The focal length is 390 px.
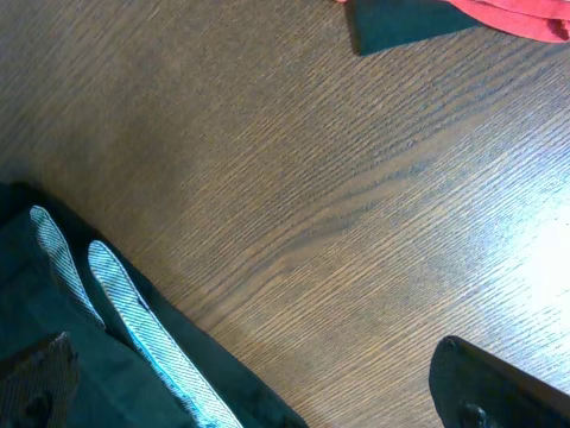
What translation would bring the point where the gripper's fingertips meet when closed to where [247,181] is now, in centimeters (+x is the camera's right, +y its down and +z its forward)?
(-1.5, -5.4, 13.9)

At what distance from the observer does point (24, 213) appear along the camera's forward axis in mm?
247

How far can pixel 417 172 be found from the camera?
223 mm

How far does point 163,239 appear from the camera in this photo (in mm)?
245

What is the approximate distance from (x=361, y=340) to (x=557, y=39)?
0.191m

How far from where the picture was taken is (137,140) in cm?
23.7

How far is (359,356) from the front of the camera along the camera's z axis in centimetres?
24.3

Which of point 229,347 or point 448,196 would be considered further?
point 229,347

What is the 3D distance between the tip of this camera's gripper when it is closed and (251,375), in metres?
0.174

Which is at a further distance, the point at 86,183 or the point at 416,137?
the point at 86,183

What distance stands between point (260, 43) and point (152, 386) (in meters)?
0.229

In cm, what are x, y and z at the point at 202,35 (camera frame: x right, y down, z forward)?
(-4.9, -10.6, 22.3)

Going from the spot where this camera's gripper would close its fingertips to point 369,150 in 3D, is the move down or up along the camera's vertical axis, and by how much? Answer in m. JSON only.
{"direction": "up", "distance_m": 0.071}

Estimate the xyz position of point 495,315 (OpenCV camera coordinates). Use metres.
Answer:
(0.120, 0.058, 0.230)

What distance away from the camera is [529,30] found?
203 mm

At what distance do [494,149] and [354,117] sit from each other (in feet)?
0.251

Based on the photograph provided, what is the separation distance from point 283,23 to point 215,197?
0.108 meters

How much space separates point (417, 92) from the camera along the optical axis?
8.51 inches

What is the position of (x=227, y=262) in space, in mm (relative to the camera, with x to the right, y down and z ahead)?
(-37, 30, 242)

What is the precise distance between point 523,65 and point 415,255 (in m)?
0.113

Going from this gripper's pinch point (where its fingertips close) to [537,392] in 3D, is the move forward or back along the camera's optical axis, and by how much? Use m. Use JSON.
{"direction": "back", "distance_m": 0.027}

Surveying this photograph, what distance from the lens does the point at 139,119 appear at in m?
0.235

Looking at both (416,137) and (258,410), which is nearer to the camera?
(416,137)

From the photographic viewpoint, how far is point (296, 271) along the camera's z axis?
0.239m

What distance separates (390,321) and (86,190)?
21.1 cm
